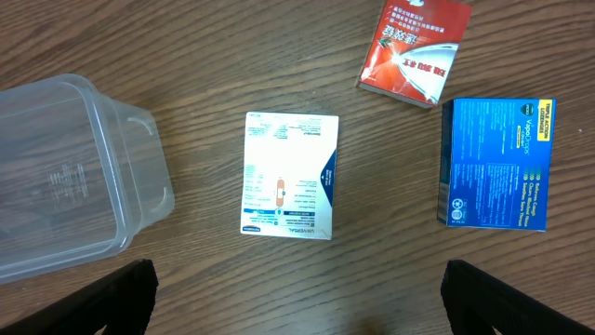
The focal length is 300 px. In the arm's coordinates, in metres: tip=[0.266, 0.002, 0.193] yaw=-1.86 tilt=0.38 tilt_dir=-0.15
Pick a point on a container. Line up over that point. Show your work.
Container: pixel (85, 184)
Spot straight below the gripper: (306, 195)
Offset right in the image ~ -0.235 m
Offset up in the image ~ 0.000 m
Image right, in the arm's axes = (cos(yaw), sin(yaw)) = (cos(-1.86), sin(-1.86)) = (-0.285, -0.958)
Image up, in the arm's axes = (-sin(yaw), cos(yaw)) = (0.958, -0.285)
Move = offset right * image right + offset up * image up = -0.235 * (-0.285, -0.958) + 0.000 * (0.958, -0.285) = (0.067, 0.225) m
Goal = tip + move = (0.266, 0.002) + (0.067, 0.225) = (0.333, 0.227) m
Length of the move = sqrt(0.067**2 + 0.225**2) = 0.235 m
Already lined up (within 0.02 m)? 0.235 >= 0.02, so no
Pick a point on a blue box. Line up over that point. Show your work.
Blue box: pixel (496, 129)
Spot straight below the gripper: (306, 195)
Offset right in the image ~ 0.161 m
Offset up in the image ~ 0.057 m
Image right, in the arm's axes = (cos(yaw), sin(yaw)) = (cos(-1.86), sin(-1.86)) = (-0.285, -0.958)
Image up, in the arm's axes = (-sin(yaw), cos(yaw)) = (0.958, -0.285)
Move = offset right * image right + offset up * image up = 0.161 * (-0.285, -0.958) + 0.057 * (0.958, -0.285) = (0.009, -0.170) m
Goal = tip + move = (0.266, 0.002) + (0.009, -0.170) = (0.275, -0.168) m
Length of the move = sqrt(0.009**2 + (-0.170)**2) = 0.170 m
Already lined up (within 0.02 m)? 0.170 >= 0.02, so no
